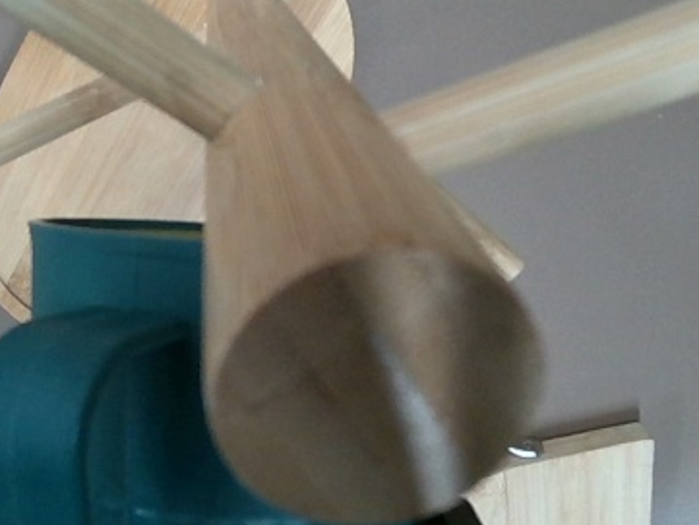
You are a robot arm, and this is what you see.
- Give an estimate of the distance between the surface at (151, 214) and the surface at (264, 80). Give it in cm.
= 25.3
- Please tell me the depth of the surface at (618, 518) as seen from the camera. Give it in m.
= 0.459
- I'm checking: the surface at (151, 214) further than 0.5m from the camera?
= Nope.
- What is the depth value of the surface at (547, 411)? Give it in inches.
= 17.1
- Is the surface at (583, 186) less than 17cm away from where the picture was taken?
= Nope.
